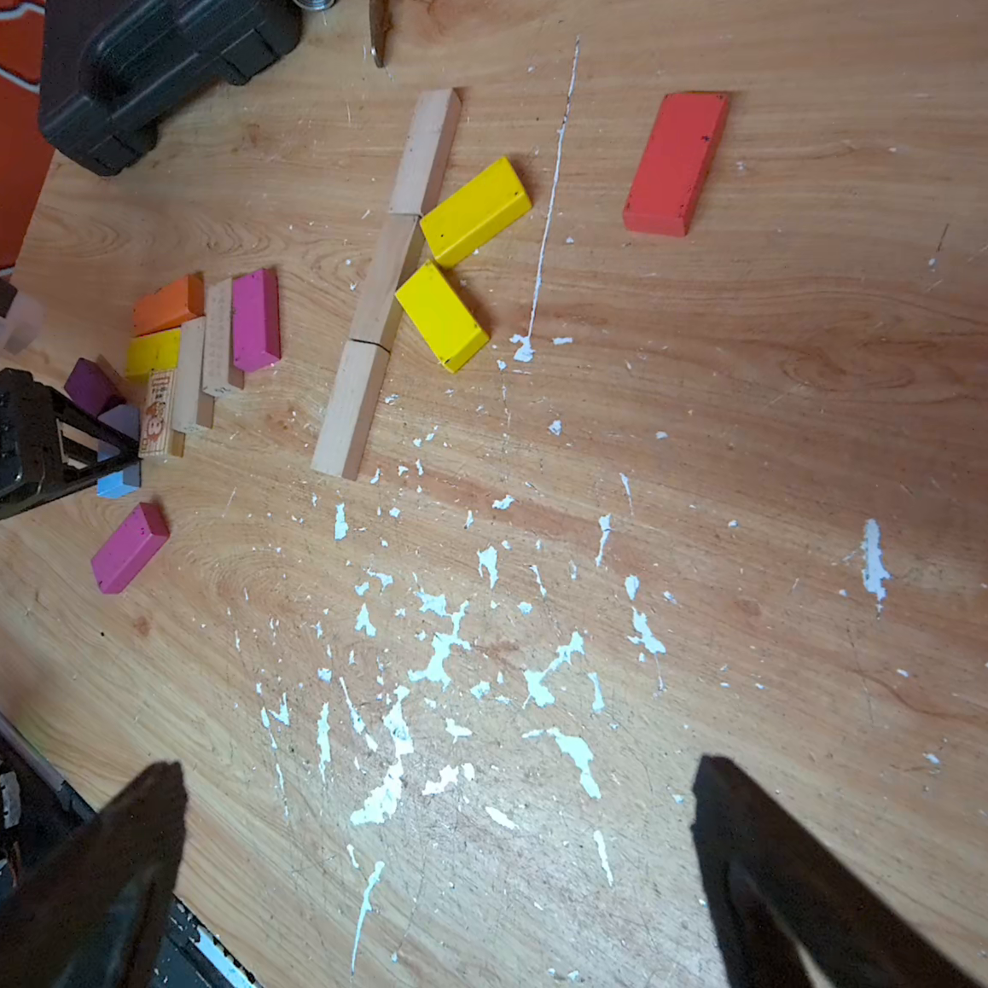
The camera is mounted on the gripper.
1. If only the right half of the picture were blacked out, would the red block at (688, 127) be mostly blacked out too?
Yes.
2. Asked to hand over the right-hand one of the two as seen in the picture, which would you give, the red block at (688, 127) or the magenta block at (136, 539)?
The red block.
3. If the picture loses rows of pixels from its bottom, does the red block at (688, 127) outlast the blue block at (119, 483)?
Yes.
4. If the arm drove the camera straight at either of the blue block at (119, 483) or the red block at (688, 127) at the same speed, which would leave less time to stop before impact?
The red block.
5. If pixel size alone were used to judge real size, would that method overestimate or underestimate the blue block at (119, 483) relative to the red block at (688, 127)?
Underestimate.
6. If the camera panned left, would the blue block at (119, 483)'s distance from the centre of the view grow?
No.
